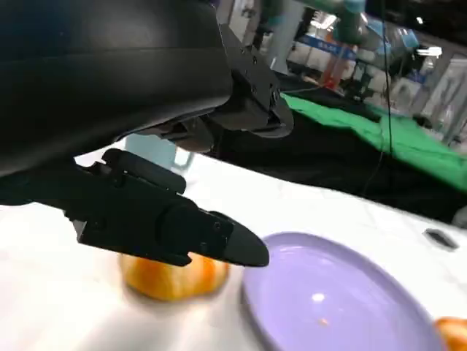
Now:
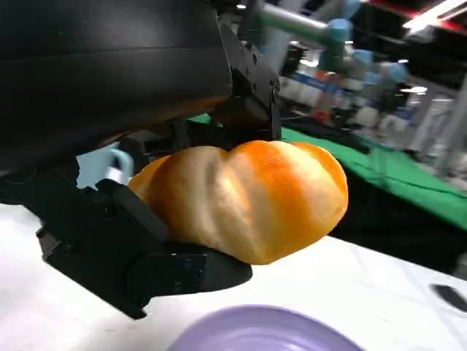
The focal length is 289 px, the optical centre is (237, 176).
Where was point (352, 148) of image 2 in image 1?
[362, 117]
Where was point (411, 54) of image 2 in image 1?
[428, 13]
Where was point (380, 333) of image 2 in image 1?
[380, 258]
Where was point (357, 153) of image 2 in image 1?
[367, 122]
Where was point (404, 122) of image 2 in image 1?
[417, 86]
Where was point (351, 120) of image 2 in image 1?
[362, 88]
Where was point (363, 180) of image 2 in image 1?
[371, 146]
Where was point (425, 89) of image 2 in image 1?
[441, 50]
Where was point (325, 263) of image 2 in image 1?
[339, 212]
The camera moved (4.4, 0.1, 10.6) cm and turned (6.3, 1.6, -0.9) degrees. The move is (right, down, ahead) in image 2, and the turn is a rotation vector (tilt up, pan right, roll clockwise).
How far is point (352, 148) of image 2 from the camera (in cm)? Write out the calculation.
In image 1: (362, 117)
Lens distortion: small
Corrected for the turn = (362, 117) rotated by (-6.3, -1.6, 0.9) degrees = (351, 152)
Shift in y = 152 - 148 = 4 px, too small to triangulate
Depth by eye: about 98.1 cm
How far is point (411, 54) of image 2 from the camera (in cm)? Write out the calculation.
In image 1: (428, 13)
Lens distortion: small
Corrected for the turn = (428, 13) rotated by (-6.3, -1.6, 0.9) degrees = (409, 58)
Shift in y = 58 - 54 = 4 px, too small to triangulate
Depth by eye: about 445.2 cm
